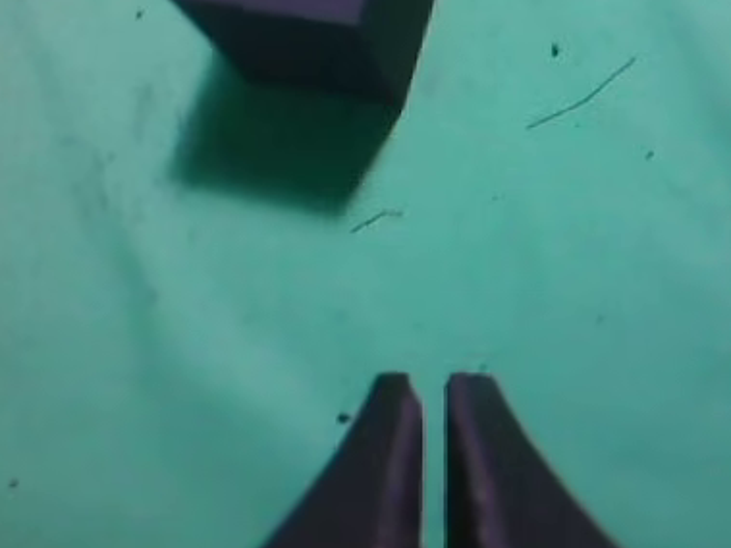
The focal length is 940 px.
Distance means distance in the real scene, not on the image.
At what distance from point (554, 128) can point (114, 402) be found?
15.1 cm

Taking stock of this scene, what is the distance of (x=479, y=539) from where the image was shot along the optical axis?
8.4cm

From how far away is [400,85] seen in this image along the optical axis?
279 mm

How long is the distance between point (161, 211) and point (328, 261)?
0.058 m

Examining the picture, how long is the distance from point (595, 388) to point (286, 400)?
0.086 metres

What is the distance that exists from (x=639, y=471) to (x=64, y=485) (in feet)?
0.526

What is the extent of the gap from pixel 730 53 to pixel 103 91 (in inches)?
7.83

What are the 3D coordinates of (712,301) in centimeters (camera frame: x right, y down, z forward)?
(9.2, 0.8, 24.9)

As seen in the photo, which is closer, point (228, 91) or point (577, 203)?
point (577, 203)

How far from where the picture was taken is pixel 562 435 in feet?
0.826

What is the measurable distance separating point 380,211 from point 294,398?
59 mm

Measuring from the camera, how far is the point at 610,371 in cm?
25.2

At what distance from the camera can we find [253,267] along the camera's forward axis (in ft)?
0.939

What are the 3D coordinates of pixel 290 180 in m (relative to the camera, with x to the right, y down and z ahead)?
(-0.023, -0.029, 0.290)

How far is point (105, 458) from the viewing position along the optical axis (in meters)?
0.284

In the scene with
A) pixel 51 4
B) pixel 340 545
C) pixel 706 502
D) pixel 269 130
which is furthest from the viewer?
pixel 51 4

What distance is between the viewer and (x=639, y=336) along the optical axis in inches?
9.92

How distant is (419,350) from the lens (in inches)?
10.51

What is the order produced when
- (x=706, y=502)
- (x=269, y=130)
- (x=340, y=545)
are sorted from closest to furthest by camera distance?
(x=340, y=545)
(x=706, y=502)
(x=269, y=130)

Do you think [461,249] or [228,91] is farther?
[228,91]

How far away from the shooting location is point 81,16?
326mm

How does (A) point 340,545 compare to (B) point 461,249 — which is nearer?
(A) point 340,545

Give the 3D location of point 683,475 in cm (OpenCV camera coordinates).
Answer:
(8.0, 5.1, 24.2)
